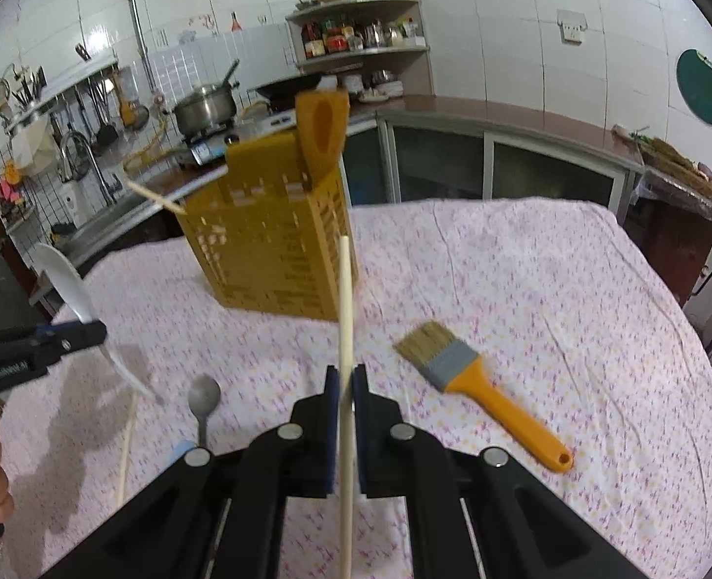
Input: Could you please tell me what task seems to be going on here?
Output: Putting utensils into a basket
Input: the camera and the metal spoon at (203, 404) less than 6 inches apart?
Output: Nope
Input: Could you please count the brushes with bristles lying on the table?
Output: There is one brush lying on the table.
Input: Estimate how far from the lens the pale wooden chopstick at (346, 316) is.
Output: 5.4 inches
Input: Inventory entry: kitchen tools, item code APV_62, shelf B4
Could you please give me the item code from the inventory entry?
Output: APV_62
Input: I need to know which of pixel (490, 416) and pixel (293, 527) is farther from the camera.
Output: Pixel (490, 416)
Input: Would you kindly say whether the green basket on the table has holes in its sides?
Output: It has holes, but it's mustard yellow, not green.
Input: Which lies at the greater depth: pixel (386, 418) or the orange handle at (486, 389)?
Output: The orange handle at (486, 389)
